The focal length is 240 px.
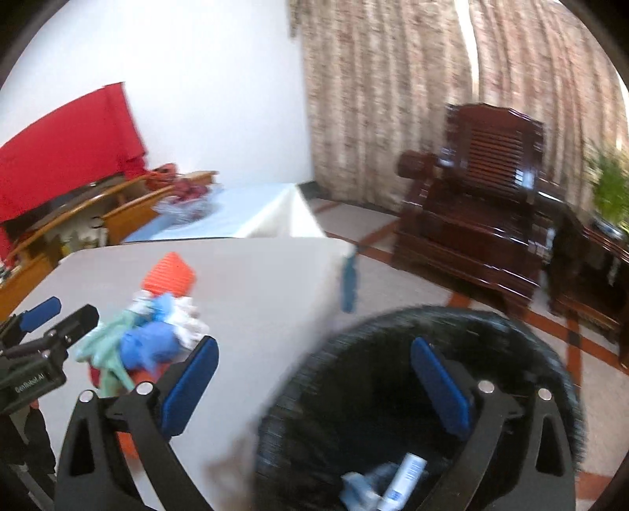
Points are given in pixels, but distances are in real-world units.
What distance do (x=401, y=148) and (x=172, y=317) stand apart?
197.4 centimetres

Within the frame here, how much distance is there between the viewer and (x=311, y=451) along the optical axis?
0.703ft

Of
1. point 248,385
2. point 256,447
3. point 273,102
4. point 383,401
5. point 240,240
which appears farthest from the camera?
point 273,102

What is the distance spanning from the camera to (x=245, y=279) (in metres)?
0.422

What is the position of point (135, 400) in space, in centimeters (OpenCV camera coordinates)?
(-5.8, 4.3, 5.3)

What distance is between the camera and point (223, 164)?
186.2 centimetres

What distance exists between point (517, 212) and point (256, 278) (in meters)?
1.531

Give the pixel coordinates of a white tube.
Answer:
[405,480]

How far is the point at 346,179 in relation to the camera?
226.1 cm

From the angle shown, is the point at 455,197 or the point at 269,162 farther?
the point at 269,162

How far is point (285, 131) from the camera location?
7.157 feet

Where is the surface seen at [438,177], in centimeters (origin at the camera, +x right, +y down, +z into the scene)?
(70.9, -52.3, 118.6)

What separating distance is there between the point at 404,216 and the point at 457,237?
0.974 ft

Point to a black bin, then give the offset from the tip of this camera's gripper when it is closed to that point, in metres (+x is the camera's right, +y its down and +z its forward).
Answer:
(393, 393), offset (0.106, 0.136, 0.159)

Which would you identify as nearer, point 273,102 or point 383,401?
point 383,401

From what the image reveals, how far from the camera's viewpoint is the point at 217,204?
895 mm

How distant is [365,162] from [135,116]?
6.563ft

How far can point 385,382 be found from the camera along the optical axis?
0.925ft

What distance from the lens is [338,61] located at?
161.8 centimetres
